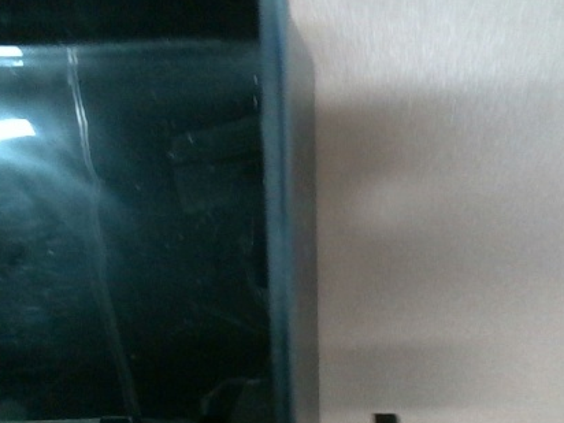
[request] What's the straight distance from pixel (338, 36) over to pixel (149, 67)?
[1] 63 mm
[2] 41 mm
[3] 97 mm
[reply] 1
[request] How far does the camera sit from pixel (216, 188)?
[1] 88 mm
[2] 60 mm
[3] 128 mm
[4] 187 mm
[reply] 4
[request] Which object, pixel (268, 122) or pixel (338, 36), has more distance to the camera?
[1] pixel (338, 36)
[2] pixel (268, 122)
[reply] 1
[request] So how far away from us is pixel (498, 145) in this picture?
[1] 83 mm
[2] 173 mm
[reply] 2
